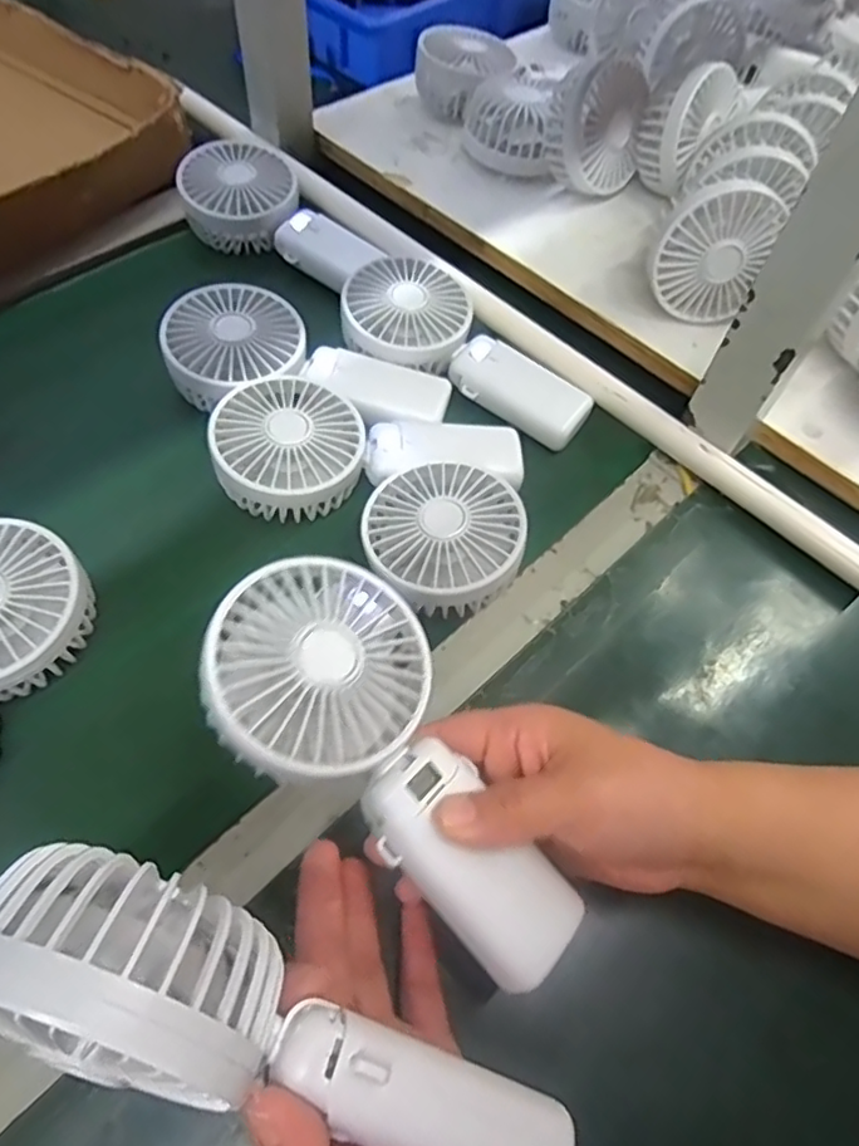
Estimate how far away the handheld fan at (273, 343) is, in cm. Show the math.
Endpoints: (169, 373), (448, 385)
Actual size ≈ 18.1 cm
Size in the image = √((448 - 169)² + (385 - 373)²) = 279 px
Focal length ≈ 700 px
Depth = focal length × actual size / size in the image = 700 × 18.1 / 279 = 45.4 cm
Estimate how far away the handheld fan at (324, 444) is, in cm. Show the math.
Endpoints: (216, 478), (516, 432)
Actual size ≈ 18.6 cm
Size in the image = √((516 - 216)² + (478 - 432)²) = 304 px
Depth = focal length × actual size / size in the image = 700 × 18.6 / 304 = 42.8 cm
